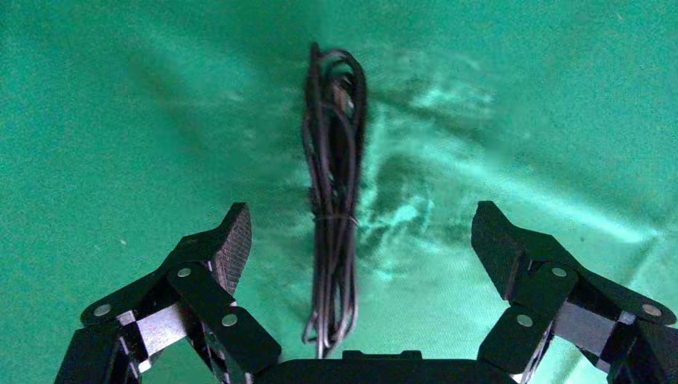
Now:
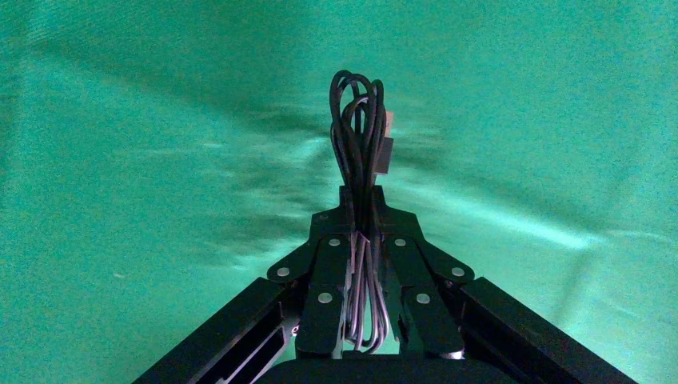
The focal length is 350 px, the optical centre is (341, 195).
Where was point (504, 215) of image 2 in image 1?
[557, 201]
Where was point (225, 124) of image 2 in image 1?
[251, 74]
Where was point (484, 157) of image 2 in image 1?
[543, 132]
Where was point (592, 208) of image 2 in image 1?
[656, 199]
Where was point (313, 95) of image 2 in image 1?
[355, 46]
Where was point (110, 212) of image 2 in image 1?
[115, 169]
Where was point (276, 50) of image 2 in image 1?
out of view
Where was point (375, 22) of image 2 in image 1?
out of view
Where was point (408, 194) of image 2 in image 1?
[454, 170]
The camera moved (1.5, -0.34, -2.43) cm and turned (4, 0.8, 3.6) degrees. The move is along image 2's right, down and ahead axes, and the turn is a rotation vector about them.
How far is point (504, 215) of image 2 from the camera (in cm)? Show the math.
Same point in image 1: (557, 201)
Lens distortion: small
Without the rotation = (557, 201) rotated by (-4, -0.8, -3.6) degrees = (552, 212)
Shift in x = 552 − 504 = 48 px
Pixels from centre = 552 − 341 = 211 px
Depth = (focal length × move right − pixels from centre × move ahead) ÷ shift = (350 × 1.5 − 211 × (-2.43)) ÷ 48 = (525 − (-512.73)) ÷ 48 = 1037.73 ÷ 48 = 21.6 cm
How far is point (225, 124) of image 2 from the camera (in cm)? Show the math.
Same point in image 1: (251, 74)
Lens distortion: small
Without the rotation = (251, 74) rotated by (-4, -0.8, -3.6) degrees = (241, 106)
Shift in y = 106 − 124 = -18 px
Pixels from centre = 106 − 195 = -89 px
Depth = (focal length × move down − pixels from centre × move ahead) ÷ shift = (350 × (-0.34) − (-89) × (-2.43)) ÷ (-18) = (-119 − 216.27) ÷ (-18) = -335.27 ÷ (-18) = 18.6 cm
